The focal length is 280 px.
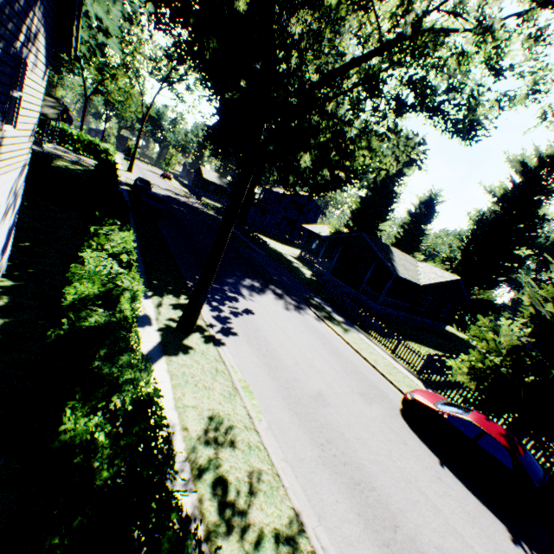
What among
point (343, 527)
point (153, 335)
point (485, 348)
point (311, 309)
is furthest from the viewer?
point (311, 309)

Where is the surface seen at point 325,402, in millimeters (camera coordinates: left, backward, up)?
(-1699, -9797, -4424)

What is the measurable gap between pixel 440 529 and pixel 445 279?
26.6 metres

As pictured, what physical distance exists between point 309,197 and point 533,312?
48017 millimetres

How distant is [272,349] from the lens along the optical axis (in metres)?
11.7

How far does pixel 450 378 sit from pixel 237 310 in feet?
36.5

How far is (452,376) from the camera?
48.6 ft

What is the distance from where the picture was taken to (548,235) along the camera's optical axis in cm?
7188

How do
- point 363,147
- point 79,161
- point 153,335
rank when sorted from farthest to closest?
point 79,161
point 153,335
point 363,147

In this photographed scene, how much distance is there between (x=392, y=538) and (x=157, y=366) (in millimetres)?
6920

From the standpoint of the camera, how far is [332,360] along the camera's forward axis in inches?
522

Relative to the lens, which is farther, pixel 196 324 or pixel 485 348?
pixel 485 348

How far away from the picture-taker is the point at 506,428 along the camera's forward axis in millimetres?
12203

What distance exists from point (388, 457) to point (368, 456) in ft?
2.76

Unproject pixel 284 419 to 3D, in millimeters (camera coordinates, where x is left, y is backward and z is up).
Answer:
(-216, -8125, -4177)

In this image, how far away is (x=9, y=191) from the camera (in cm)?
705

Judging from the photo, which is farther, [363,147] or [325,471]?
[363,147]

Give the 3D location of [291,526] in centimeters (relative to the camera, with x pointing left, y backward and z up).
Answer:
(-27, -531, -479)

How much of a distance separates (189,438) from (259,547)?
93.8 inches

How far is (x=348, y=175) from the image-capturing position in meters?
36.3

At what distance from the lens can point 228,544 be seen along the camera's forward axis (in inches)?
182

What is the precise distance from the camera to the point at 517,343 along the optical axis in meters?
12.3

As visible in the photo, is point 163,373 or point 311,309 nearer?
point 163,373
